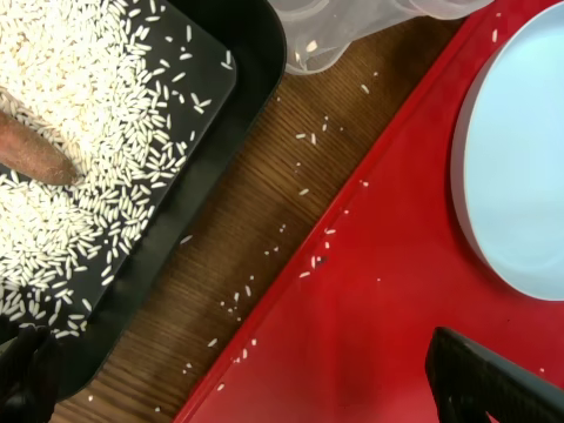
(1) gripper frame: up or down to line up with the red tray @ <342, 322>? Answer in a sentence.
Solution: For pointing at the red tray @ <342, 322>, the required vertical shift in the end effector's frame is down.
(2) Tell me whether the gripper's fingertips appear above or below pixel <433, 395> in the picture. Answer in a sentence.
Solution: In the picture, the gripper's fingertips are above pixel <433, 395>.
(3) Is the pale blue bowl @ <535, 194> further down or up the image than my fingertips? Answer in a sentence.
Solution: The pale blue bowl @ <535, 194> is further up in the image.
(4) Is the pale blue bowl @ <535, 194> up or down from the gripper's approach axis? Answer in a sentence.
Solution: For pointing at the pale blue bowl @ <535, 194>, the required vertical shift in the end effector's frame is down.
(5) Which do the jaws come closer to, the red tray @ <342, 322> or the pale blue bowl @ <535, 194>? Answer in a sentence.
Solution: When the red tray @ <342, 322> and the pale blue bowl @ <535, 194> are compared by distance to the fingertips, the closer is the red tray.
